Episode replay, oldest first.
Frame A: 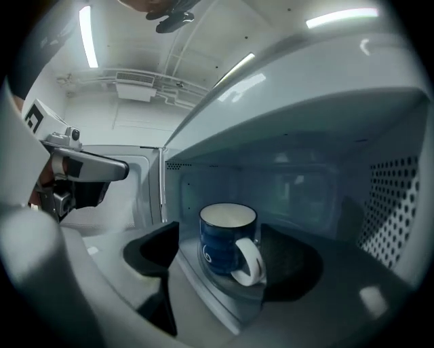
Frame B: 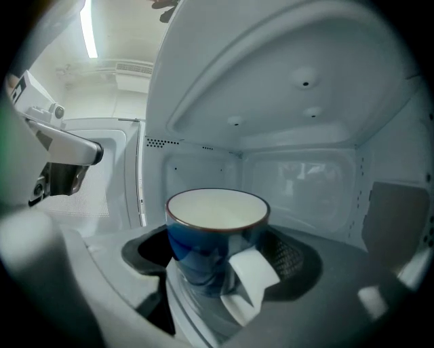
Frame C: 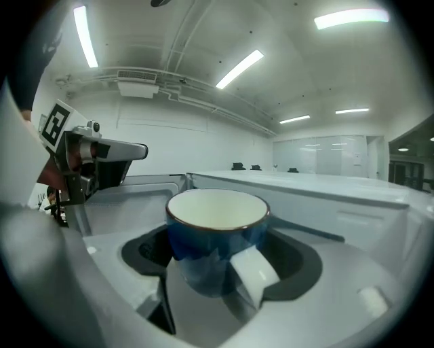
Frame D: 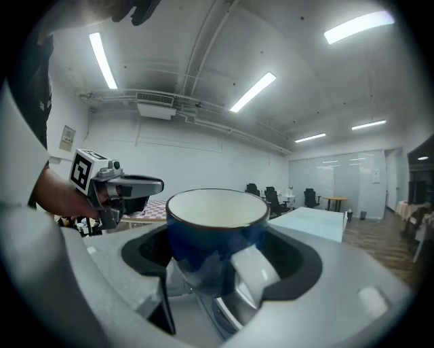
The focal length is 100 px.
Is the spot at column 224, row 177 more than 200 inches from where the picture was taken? nope
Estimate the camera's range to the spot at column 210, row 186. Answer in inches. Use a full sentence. From the viewpoint of this photo, the spot at column 210, row 186 is 132 inches away.
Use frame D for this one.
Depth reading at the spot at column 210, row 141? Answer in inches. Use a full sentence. The distance between the lens and the spot at column 210, row 141 is 134 inches.
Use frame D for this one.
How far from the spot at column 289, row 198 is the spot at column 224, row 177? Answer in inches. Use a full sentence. distance from the spot at column 224, row 177 to the spot at column 289, row 198 is roughly 96 inches
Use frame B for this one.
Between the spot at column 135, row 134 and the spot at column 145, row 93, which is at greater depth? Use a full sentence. Between the spot at column 135, row 134 and the spot at column 145, row 93, the more distant from the lens is the spot at column 145, row 93.
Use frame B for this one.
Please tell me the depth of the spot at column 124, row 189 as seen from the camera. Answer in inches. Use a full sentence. The spot at column 124, row 189 lies at roughly 6 inches from the camera.
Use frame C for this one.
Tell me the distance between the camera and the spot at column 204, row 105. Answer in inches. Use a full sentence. The spot at column 204, row 105 is at a depth of 109 inches.
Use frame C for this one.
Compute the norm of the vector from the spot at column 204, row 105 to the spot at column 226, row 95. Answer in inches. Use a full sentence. Measured in 3D, the distance from the spot at column 204, row 105 to the spot at column 226, row 95 is 51 inches.
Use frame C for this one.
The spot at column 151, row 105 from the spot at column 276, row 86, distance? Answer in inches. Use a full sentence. A straight line from the spot at column 151, row 105 to the spot at column 276, row 86 would be 160 inches long.
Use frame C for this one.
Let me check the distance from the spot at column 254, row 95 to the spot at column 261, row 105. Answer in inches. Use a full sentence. Between the spot at column 254, row 95 and the spot at column 261, row 105, the distance is 31 inches.
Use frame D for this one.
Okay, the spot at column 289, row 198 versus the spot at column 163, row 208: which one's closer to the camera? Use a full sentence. When the spot at column 289, row 198 and the spot at column 163, row 208 are compared by distance to the camera, the closer is the spot at column 163, row 208.
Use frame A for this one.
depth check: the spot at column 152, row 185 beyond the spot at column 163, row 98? nope
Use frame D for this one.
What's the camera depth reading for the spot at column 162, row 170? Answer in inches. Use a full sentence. The range from the camera to the spot at column 162, row 170 is 108 inches.
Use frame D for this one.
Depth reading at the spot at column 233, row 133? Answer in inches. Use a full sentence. The camera sees the spot at column 233, row 133 at a depth of 130 inches.
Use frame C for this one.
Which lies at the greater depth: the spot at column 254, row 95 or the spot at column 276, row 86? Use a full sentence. Given the spot at column 254, row 95 and the spot at column 276, row 86, the farther one from the lens is the spot at column 254, row 95.
